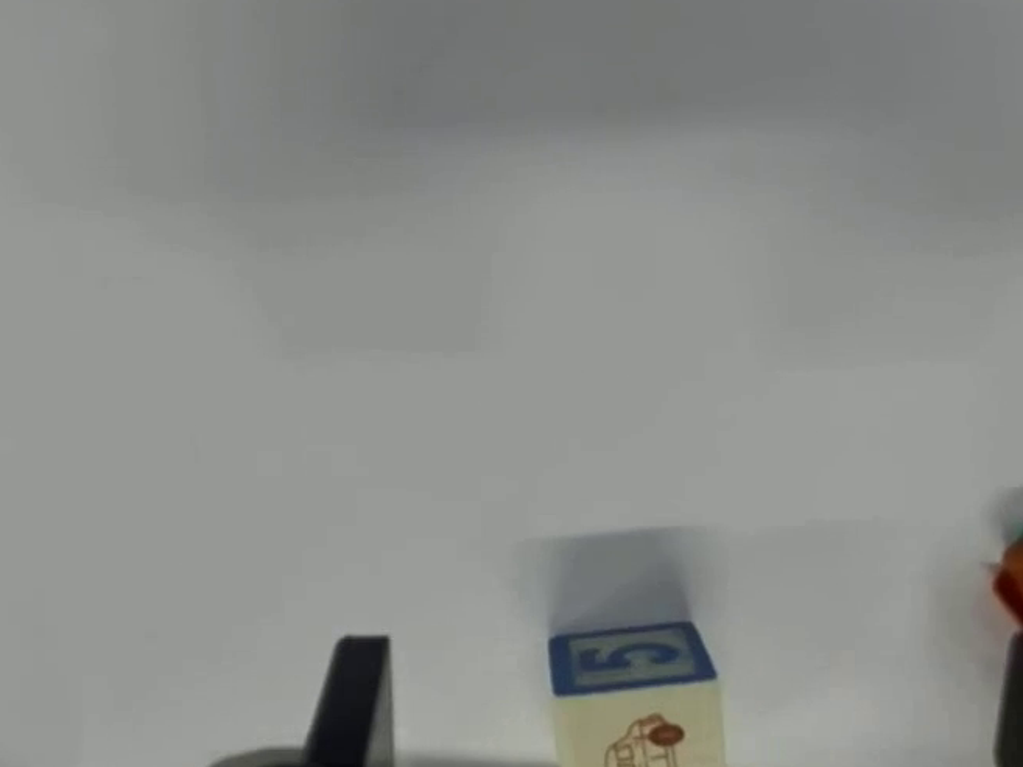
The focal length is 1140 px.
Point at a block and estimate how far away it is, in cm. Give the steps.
Pixel: (637, 710)
Endpoints: (557, 739), (721, 726)
Size in the image = sqrt((721 - 557)^2 + (739 - 726)^2) = 165 px
True size: about 2.9 cm
Distance from the camera = focal length * true size / size in the image = 1140 * 2.9 / 165 = 20.0 cm
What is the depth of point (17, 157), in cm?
20.7
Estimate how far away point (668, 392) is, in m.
0.217
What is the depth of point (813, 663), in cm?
23.2
